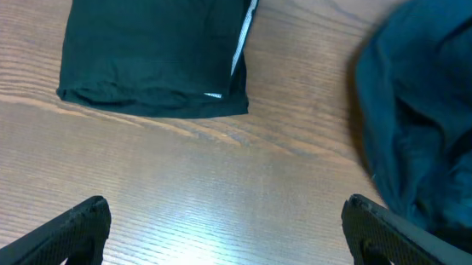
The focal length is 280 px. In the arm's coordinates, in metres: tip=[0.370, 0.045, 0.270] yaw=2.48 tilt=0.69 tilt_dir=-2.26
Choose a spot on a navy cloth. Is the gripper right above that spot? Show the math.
Navy cloth: at (427, 67)
Spot straight below the gripper: (221, 186)
Offset right in the picture ~ 0.288 m
Offset up in the picture ~ 0.162 m
Picture right, in the arm's axes = (cos(yaw), sin(yaw)) = (cos(2.48), sin(2.48)) = (-0.789, 0.614)
Picture up, in the arm's axes = (-sin(yaw), cos(yaw)) = (-0.614, -0.789)
Move = offset right * picture right + offset up * picture up = 0.288 * (-0.789, 0.614) + 0.162 * (-0.614, -0.789) = (-0.327, 0.049) m
Goal = tip + move = (0.370, 0.045) + (-0.327, 0.049) = (0.043, 0.094) m
Length of the move = sqrt((-0.327)**2 + 0.049**2) = 0.331 m
Lined up (within 0.02 m)? 0.331 >= 0.02, so no
